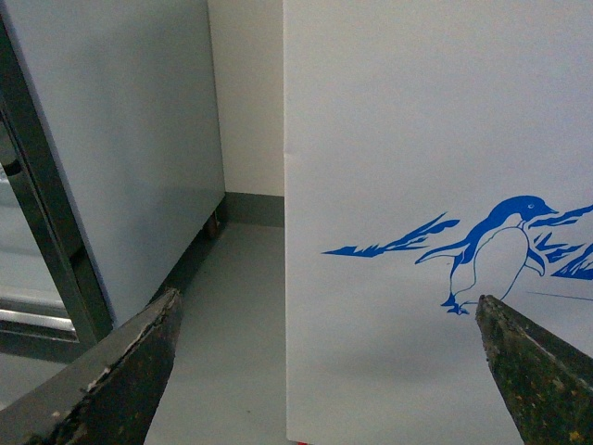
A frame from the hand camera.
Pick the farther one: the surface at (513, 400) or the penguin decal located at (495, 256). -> The penguin decal located at (495, 256).
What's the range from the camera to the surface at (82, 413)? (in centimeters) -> 6.0 centimeters.
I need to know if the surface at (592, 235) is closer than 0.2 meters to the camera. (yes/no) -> No.
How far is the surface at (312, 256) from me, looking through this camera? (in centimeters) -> 35.8 centimeters.
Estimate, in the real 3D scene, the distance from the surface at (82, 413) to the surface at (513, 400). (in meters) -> 0.090 meters.
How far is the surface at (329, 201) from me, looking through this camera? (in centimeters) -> 32.3 centimeters.
